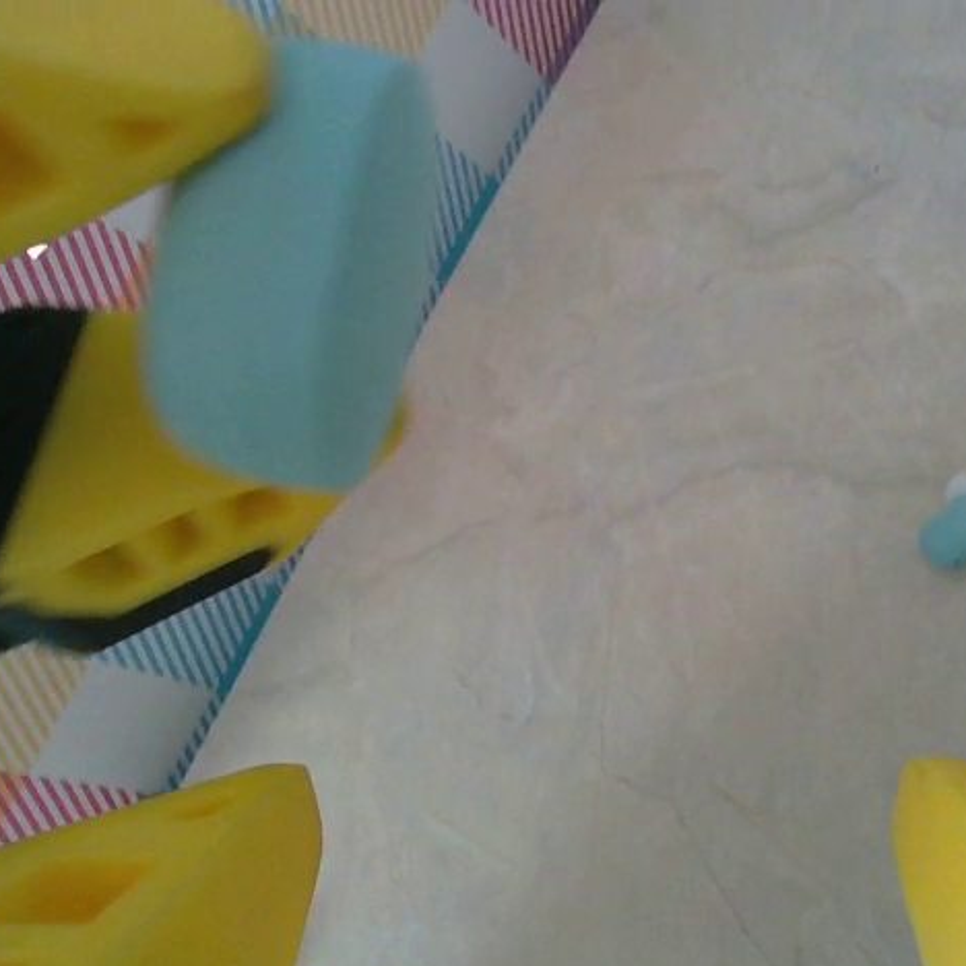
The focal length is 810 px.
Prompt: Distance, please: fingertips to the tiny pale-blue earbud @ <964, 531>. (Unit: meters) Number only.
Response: 0.158

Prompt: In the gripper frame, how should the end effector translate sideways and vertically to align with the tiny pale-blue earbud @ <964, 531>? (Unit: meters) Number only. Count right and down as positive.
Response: [0.097, 0.030]

